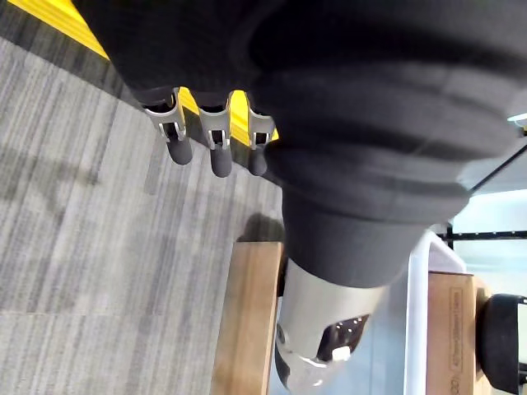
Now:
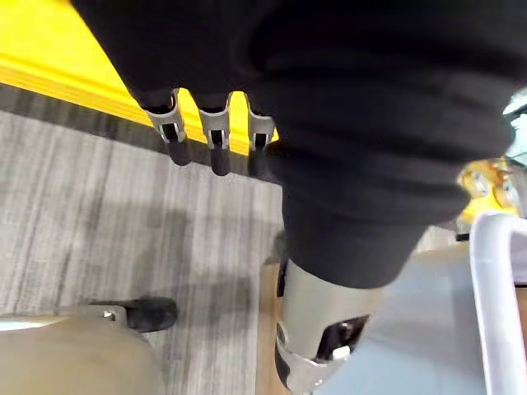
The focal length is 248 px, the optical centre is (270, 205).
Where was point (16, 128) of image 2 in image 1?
[15, 61]
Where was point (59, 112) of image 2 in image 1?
[64, 51]
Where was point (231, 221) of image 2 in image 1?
[215, 199]
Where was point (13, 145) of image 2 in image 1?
[11, 80]
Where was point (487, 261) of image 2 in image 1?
[417, 260]
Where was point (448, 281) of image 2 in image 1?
hidden
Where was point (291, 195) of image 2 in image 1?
on the gripper
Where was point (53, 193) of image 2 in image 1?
[52, 142]
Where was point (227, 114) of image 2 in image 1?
on the gripper
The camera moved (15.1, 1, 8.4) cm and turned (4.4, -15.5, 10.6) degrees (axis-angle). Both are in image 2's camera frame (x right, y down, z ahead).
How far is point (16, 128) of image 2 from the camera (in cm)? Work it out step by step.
In image 1: (15, 61)
Lens distortion: small
Without the rotation = (15, 61) rotated by (-4.4, 15.5, -10.6) degrees = (115, 143)
Shift in x = 115 - 16 = 99 px
Pixels from centre = 115 - 270 = -155 px
Depth = (focal length · move right - pixels from centre · move ahead) / shift = (248 · 15.1 - (-155) · 8.4) / 99 = (3744.8 - (-1302)) / 99 = 5046.8 / 99 = 51.0 cm
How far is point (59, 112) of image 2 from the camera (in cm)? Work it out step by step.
In image 1: (64, 51)
Lens distortion: small
Without the rotation = (64, 51) rotated by (-4.4, 15.5, -10.6) degrees = (146, 125)
Shift in x = 146 - 59 = 87 px
Pixels from centre = 146 - 270 = -124 px
Depth = (focal length · move right - pixels from centre · move ahead) / shift = (248 · 15.1 - (-124) · 8.4) / 87 = (3744.8 - (-1041.6)) / 87 = 4786.4 / 87 = 55.0 cm
